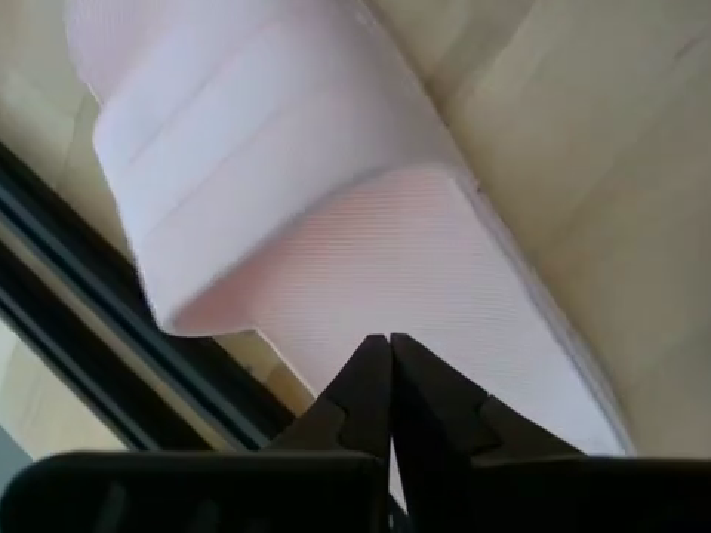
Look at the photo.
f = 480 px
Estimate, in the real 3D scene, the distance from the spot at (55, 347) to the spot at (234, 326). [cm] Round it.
Somewhere around 13 cm.
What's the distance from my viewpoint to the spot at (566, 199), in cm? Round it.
Close to 15 cm.
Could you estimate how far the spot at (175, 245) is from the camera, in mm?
Looks like 126 mm.
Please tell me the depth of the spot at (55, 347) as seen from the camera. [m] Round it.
Maybe 0.23 m.
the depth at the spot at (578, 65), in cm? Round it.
Roughly 14 cm from the viewpoint.
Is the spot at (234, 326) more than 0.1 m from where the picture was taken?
Yes
